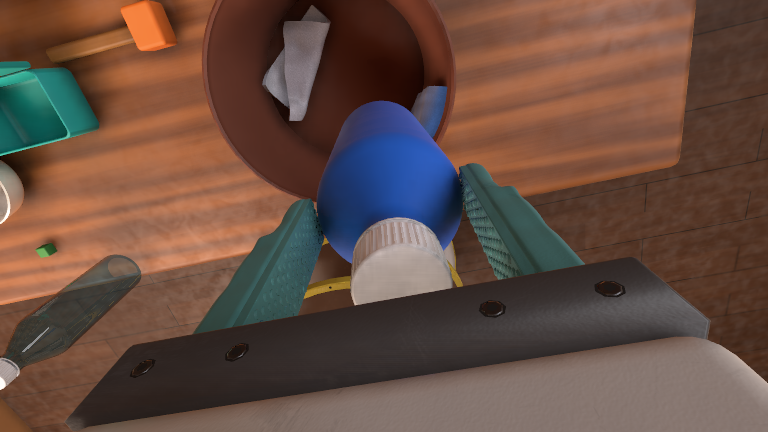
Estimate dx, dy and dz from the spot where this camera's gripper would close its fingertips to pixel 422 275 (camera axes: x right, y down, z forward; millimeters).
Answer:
(10, 25, -69)

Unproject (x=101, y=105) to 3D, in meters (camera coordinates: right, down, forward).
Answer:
(-0.415, -0.162, 0.534)

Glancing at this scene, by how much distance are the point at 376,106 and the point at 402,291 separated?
0.188 meters

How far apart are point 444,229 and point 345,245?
4.6 cm

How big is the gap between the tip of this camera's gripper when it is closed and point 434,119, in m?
0.240

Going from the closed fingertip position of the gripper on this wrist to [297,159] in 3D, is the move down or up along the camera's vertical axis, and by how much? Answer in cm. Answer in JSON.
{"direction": "up", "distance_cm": 7.0}

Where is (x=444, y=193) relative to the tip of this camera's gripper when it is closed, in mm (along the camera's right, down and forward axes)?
(25, -4, -21)

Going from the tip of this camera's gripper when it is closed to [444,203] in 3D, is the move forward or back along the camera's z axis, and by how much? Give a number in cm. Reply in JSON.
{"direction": "back", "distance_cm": 2.2}

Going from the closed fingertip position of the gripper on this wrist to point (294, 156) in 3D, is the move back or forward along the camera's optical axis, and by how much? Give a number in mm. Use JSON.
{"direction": "forward", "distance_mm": 305}

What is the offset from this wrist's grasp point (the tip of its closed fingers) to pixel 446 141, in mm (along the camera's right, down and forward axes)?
(92, -107, 364)

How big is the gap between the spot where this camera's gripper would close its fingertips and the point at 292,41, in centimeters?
39.1

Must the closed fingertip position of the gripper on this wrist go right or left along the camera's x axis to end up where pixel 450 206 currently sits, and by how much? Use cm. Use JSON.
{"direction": "right", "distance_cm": 2.8}

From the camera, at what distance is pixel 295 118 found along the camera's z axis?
1.685 ft

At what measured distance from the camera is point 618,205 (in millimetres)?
1388

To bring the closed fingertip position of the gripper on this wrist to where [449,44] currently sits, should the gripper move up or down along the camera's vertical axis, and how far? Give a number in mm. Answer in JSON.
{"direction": "up", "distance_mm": 160}

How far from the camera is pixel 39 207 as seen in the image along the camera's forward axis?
604 millimetres

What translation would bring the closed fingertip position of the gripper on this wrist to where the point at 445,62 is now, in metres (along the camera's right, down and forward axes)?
(0.062, -0.153, 0.192)

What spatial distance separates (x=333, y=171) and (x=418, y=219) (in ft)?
0.164

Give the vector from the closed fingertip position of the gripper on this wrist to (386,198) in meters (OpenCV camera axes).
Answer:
(-0.001, -0.001, -0.036)

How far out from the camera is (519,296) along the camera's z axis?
0.223ft
